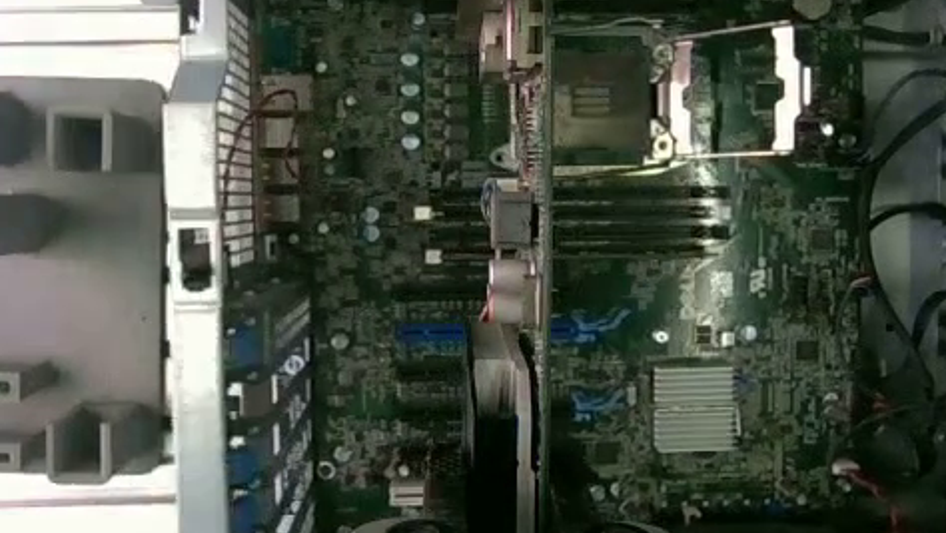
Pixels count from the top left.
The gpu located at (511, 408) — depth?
Approximately 14.0 cm.
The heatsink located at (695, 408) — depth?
Approximately 40.4 cm.
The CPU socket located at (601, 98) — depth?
Approximately 39.9 cm.
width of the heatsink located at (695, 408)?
4.3 cm or so.
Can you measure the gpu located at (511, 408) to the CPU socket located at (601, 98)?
Around 28.4 cm.
